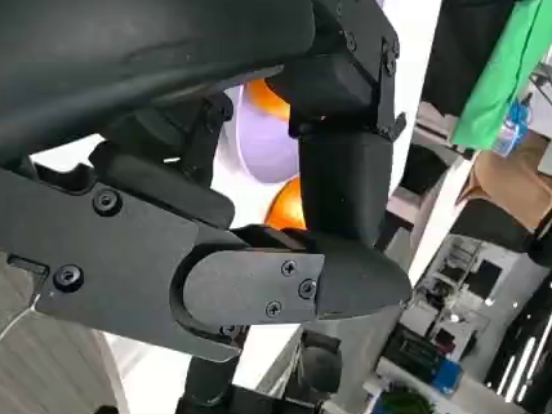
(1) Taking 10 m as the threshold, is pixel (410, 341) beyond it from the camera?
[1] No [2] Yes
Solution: 1
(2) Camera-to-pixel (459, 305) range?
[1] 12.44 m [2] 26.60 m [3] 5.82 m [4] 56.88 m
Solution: 3
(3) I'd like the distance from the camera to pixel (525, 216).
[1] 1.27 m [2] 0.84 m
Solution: 1
